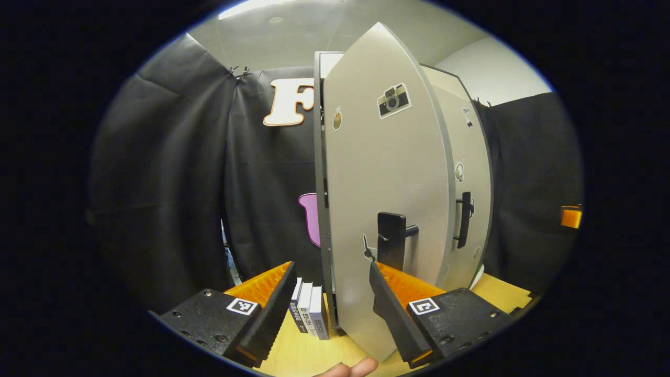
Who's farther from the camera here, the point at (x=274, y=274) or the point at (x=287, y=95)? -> The point at (x=287, y=95) is further.
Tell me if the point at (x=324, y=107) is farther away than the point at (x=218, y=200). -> No
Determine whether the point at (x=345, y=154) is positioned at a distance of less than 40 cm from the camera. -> Yes
